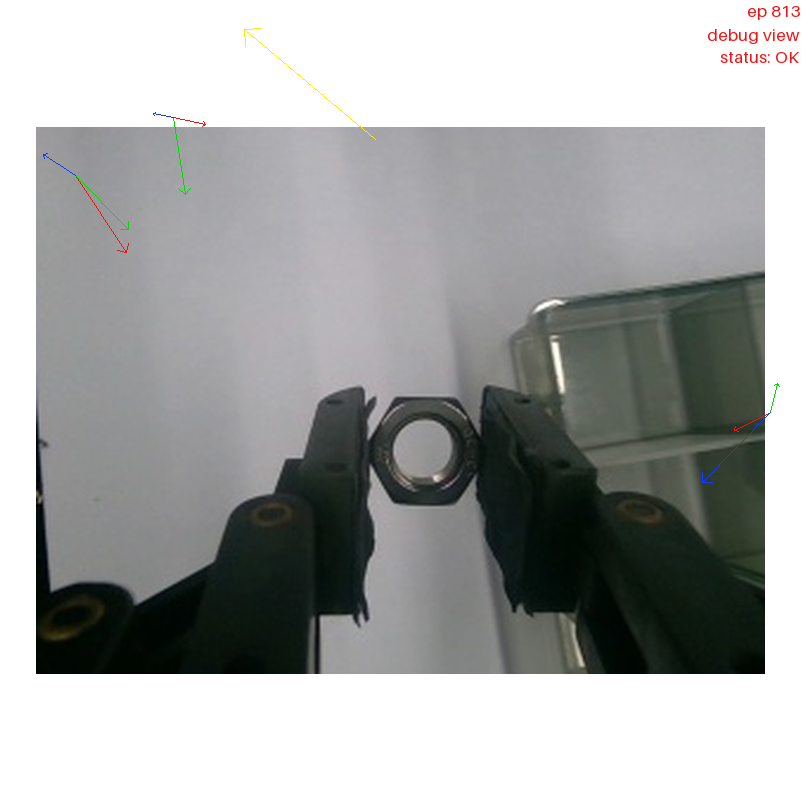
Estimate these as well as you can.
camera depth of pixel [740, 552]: 7.8 inches
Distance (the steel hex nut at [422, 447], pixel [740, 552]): 5.0 inches
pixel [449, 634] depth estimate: 7.4 inches
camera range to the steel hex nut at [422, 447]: 7.5 inches
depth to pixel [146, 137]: 7.3 inches
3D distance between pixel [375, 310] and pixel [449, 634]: 4.8 inches
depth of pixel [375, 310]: 7.5 inches
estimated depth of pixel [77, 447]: 7.0 inches
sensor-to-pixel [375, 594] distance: 7.3 inches
